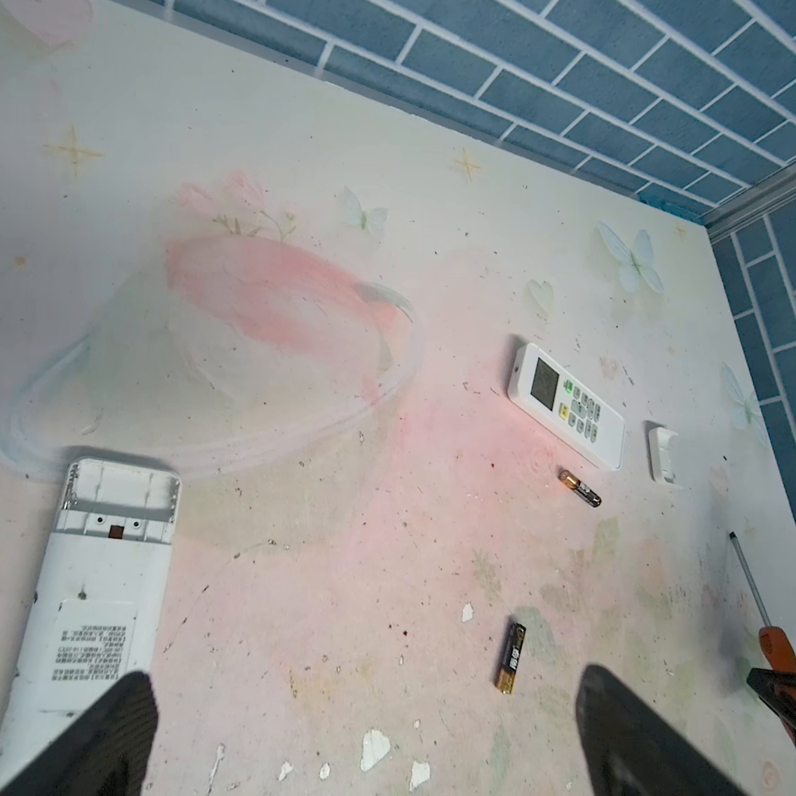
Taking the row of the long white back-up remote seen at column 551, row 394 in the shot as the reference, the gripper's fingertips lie below it.
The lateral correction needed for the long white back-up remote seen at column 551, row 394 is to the right.
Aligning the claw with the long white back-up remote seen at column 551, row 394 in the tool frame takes 17 centimeters to the right and 7 centimeters down.
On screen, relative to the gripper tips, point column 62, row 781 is lower.
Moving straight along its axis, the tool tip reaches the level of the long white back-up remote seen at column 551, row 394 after 30 centimeters.
